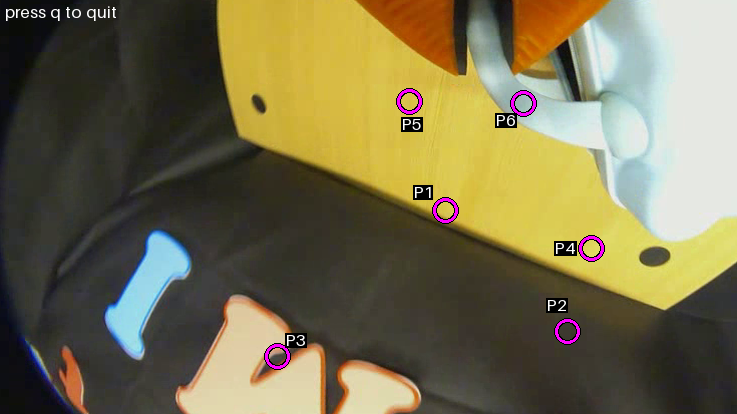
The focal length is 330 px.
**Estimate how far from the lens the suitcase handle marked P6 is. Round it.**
12 cm

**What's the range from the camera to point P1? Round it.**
54 cm

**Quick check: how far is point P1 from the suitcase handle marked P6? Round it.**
43 cm

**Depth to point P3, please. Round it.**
37 cm

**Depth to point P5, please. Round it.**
43 cm

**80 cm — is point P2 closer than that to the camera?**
yes

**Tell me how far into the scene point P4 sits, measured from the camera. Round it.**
41 cm

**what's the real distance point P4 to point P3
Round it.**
50 cm

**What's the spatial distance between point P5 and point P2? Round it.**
44 cm

